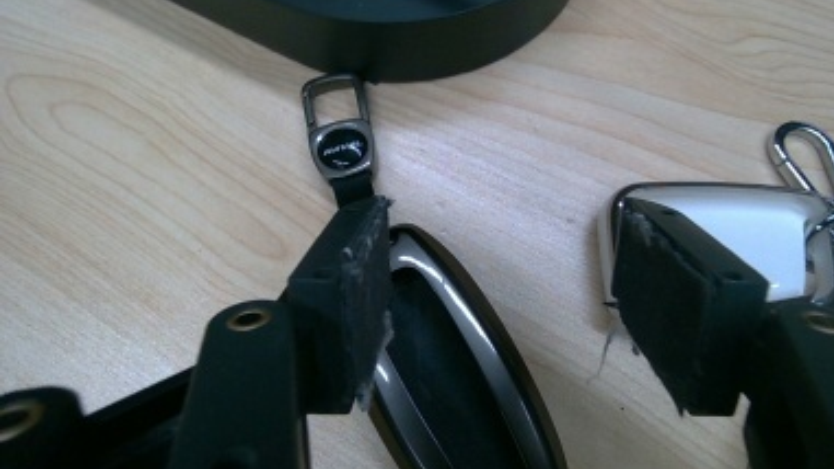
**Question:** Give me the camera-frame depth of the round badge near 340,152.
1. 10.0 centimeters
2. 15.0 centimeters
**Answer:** 2. 15.0 centimeters

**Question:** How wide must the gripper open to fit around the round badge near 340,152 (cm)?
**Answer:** 1.5 centimeters

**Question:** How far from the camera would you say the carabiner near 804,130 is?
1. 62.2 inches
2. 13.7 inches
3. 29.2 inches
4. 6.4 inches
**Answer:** 4. 6.4 inches

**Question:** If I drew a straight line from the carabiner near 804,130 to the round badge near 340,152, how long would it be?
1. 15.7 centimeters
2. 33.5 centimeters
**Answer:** 1. 15.7 centimeters

